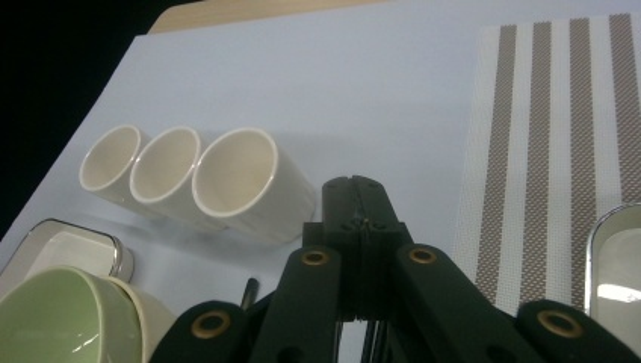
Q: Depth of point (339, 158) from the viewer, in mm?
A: The camera is 262 mm from point (339, 158).
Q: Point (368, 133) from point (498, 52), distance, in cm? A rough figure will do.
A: It comes to 12 cm.
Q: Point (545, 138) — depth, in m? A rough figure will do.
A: Its depth is about 0.21 m.
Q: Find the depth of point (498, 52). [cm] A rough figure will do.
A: The depth is 25 cm.
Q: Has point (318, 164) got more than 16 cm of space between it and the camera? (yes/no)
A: Yes
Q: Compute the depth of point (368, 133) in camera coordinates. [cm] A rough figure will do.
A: Somewhere near 26 cm.
